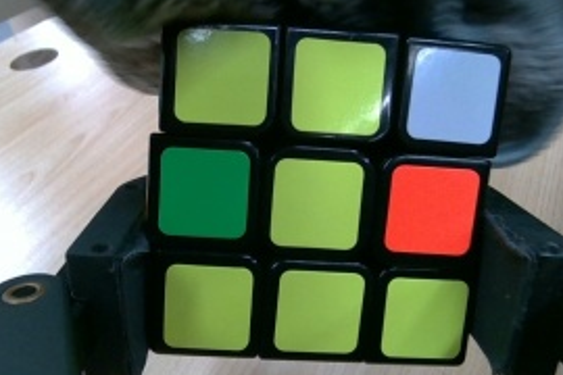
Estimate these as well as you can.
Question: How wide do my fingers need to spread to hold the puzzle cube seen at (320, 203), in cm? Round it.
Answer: roughly 6 centimetres

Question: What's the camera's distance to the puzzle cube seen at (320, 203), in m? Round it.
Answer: 0.08 metres, roughly.

